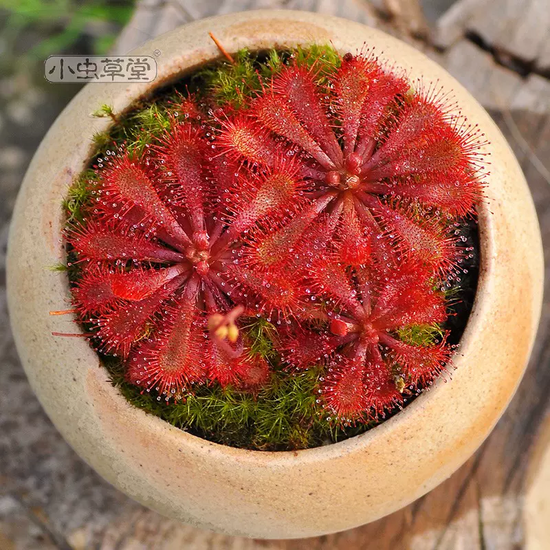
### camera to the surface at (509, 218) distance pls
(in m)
The depth is 0.155 m.

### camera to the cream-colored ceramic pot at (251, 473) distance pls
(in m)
The depth is 0.146 m.

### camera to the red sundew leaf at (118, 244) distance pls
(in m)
The depth is 0.142 m.

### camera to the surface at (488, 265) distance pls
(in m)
The depth is 0.151 m.

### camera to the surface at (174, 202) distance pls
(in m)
The depth is 0.144 m.

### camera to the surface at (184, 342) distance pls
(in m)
The depth is 0.139 m.

